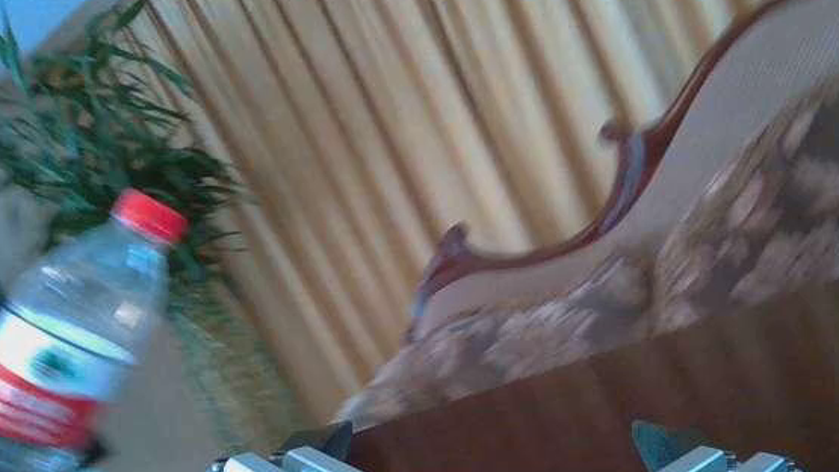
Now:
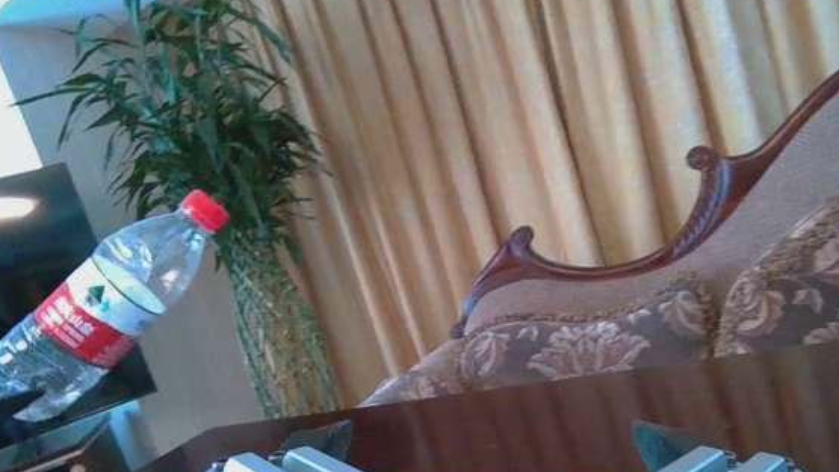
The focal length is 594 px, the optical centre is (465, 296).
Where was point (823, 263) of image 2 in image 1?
[740, 214]
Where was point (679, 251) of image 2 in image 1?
[607, 224]
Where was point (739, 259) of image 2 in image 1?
[663, 223]
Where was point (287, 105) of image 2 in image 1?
[197, 140]
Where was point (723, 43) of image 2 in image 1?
[614, 18]
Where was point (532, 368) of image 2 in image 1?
[492, 360]
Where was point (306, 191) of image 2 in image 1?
[232, 224]
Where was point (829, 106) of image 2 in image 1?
[720, 67]
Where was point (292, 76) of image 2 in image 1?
[196, 110]
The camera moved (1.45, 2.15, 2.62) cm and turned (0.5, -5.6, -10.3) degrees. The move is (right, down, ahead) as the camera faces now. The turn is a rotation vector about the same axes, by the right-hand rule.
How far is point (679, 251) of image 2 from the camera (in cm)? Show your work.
In image 1: (607, 224)
Lens distortion: small
With the camera's turn undone = (607, 224) rotated by (-0.5, 5.6, 10.3) degrees = (680, 260)
Disparity in y = 260 - 251 = 9 px, too small to triangulate
Depth by eye ≈ 165.6 cm
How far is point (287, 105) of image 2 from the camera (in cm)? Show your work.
In image 1: (197, 140)
Lens distortion: small
With the camera's turn undone = (197, 140) rotated by (-0.5, 5.6, 10.3) degrees = (294, 112)
Disparity in x = 294 - 287 = 7 px, too small to triangulate
Depth by eye ≈ 271.1 cm
